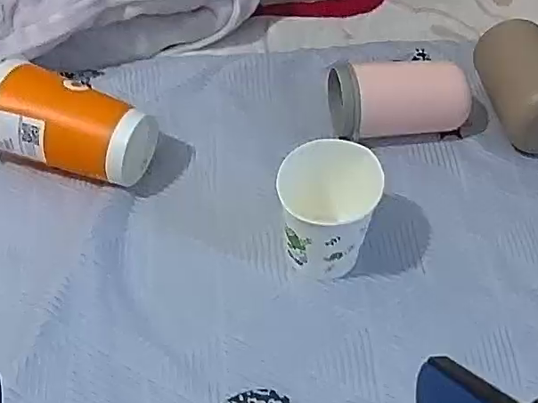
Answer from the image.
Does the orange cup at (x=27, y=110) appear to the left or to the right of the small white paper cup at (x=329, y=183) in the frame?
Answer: left
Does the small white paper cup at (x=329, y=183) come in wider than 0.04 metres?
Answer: yes
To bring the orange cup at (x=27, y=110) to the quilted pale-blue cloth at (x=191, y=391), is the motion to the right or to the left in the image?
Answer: right
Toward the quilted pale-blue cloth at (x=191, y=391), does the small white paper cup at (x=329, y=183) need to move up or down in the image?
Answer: down
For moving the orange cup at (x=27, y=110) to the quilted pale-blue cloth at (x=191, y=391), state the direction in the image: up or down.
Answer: down
